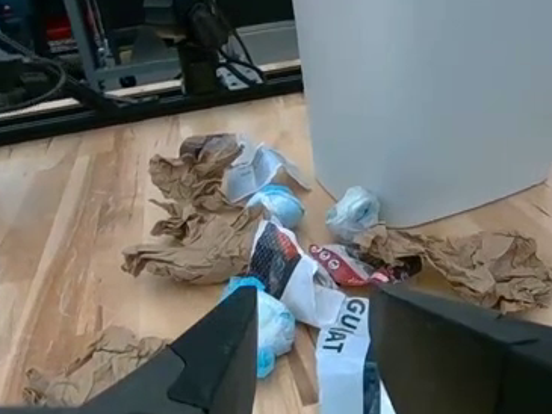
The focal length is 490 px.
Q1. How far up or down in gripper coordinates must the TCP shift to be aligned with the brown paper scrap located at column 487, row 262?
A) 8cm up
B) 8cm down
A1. B

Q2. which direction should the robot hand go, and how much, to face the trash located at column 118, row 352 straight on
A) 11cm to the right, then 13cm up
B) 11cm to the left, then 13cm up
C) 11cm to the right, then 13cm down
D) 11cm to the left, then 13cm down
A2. D

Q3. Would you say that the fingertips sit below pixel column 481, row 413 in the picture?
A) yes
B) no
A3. B

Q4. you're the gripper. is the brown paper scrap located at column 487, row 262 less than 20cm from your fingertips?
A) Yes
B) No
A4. B

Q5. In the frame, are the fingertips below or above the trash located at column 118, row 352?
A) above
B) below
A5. A

